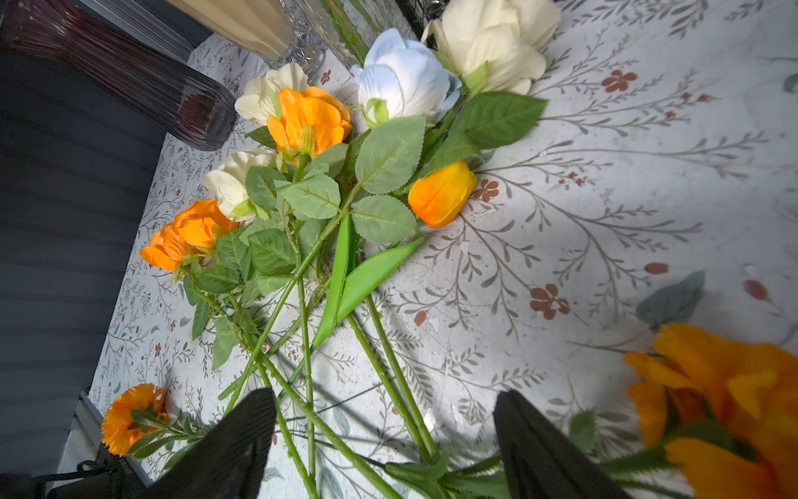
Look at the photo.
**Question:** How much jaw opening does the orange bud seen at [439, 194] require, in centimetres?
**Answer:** Just about 3.0 centimetres.

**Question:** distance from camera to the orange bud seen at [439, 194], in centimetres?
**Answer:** Maybe 17.6 centimetres.

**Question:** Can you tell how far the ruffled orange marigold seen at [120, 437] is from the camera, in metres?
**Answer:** It's about 0.310 metres away.

